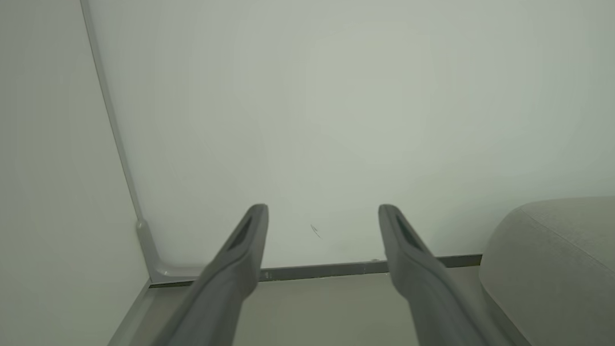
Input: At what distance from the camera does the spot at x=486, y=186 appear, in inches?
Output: 33.2 in
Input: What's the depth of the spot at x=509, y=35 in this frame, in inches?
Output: 27.8 in
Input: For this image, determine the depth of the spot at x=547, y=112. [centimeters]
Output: 76.7 cm
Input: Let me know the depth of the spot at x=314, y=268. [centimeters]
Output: 92.3 cm
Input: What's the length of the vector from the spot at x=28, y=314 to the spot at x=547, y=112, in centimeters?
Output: 129.3 cm
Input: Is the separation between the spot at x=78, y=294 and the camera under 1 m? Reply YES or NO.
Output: YES
